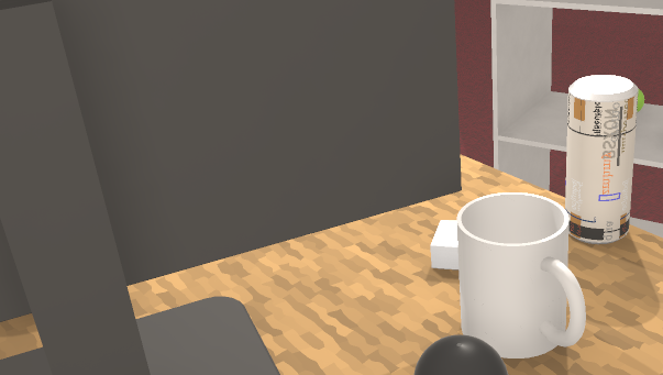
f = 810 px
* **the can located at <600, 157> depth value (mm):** 631
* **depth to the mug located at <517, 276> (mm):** 522
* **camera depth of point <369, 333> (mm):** 596
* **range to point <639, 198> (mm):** 2121
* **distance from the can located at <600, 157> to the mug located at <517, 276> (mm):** 164
